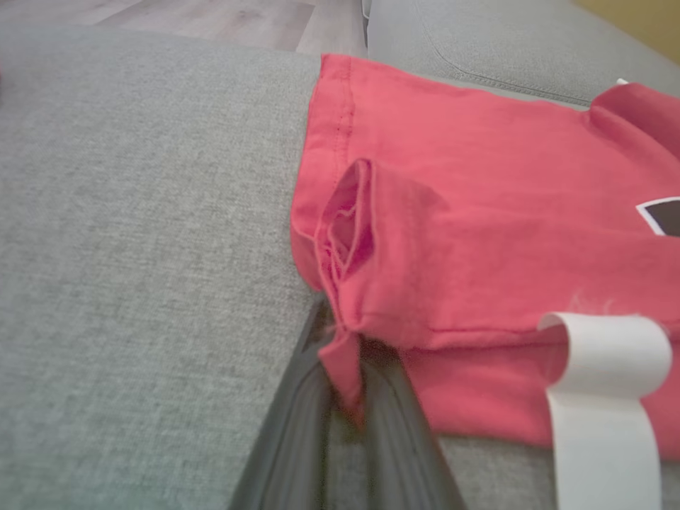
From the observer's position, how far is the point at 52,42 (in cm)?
19.6

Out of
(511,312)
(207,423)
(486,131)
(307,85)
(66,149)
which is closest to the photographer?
(207,423)

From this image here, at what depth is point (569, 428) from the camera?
7.6 cm

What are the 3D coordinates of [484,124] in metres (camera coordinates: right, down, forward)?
(0.076, -0.069, 0.184)

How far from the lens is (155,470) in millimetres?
67

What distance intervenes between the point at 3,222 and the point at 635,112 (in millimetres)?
288

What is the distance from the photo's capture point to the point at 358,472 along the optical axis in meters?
0.07

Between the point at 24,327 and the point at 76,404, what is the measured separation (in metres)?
0.03

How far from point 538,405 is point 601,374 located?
0.02 meters

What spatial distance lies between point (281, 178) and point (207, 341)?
7.0cm

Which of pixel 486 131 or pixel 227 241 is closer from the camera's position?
pixel 227 241

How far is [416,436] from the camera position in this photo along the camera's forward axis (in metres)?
0.06

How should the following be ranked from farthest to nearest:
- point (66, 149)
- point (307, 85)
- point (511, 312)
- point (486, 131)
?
point (307, 85) → point (486, 131) → point (66, 149) → point (511, 312)

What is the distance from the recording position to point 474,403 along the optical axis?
0.268 ft

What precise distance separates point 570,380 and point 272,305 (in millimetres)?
76

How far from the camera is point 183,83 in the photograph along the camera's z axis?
0.18m

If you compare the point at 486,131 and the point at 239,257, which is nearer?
the point at 239,257

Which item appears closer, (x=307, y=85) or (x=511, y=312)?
(x=511, y=312)

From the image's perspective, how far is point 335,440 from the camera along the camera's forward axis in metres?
0.07

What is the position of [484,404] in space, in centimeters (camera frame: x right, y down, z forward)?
(3.5, 3.6, 8.2)

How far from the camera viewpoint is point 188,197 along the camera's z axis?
0.12 m

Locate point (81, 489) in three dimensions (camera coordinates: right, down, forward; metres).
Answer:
(-0.050, 0.045, 0.063)

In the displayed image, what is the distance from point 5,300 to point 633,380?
6.09 inches
